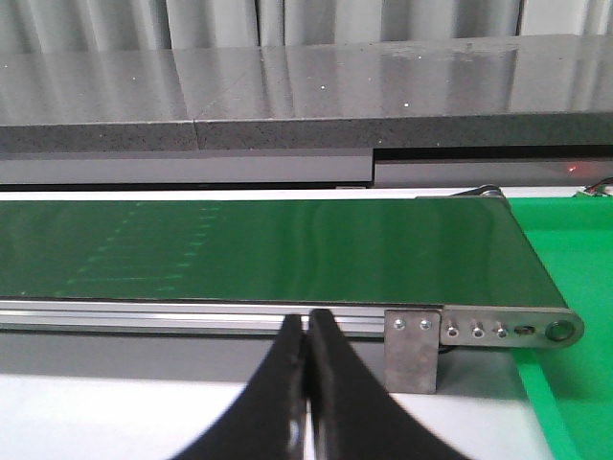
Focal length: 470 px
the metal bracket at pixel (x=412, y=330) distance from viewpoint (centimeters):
29.3
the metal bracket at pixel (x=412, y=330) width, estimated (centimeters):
3.3
